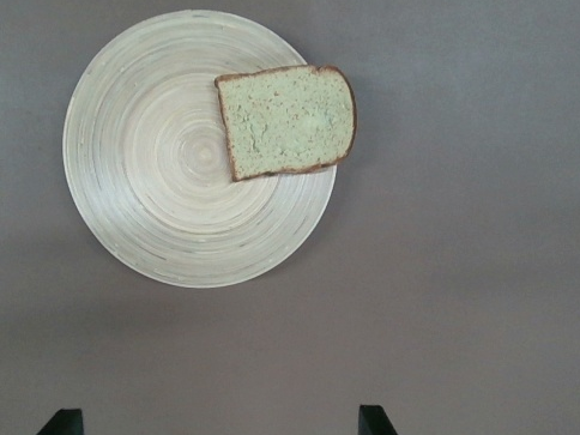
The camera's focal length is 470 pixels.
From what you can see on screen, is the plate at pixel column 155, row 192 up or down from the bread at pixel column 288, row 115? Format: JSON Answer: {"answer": "down"}
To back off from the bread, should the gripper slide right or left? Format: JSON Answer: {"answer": "left"}
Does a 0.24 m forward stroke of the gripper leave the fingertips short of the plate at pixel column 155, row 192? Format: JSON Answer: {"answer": true}
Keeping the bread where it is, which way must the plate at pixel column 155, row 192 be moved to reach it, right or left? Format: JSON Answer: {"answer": "right"}
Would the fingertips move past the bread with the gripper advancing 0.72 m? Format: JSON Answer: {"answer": true}
